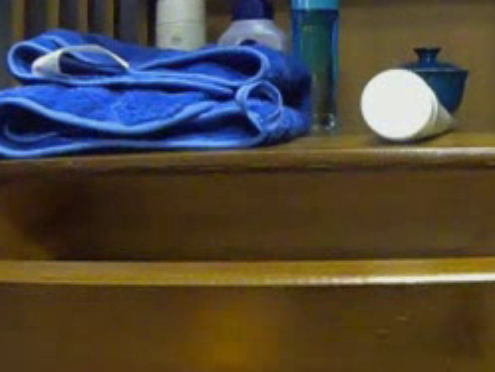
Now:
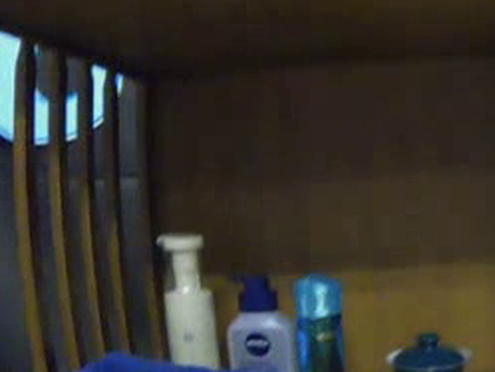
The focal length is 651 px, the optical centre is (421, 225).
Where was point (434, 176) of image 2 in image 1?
out of view
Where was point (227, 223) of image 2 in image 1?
out of view
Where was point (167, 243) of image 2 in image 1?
out of view
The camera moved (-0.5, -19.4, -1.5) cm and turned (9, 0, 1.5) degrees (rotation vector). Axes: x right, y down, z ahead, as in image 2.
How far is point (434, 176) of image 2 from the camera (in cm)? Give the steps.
Same point in image 1: out of view, so can't triangulate
Estimated depth ≈ 65.9 cm
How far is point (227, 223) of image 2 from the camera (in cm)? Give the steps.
Same point in image 1: out of view, so can't triangulate
Estimated depth ≈ 65.6 cm
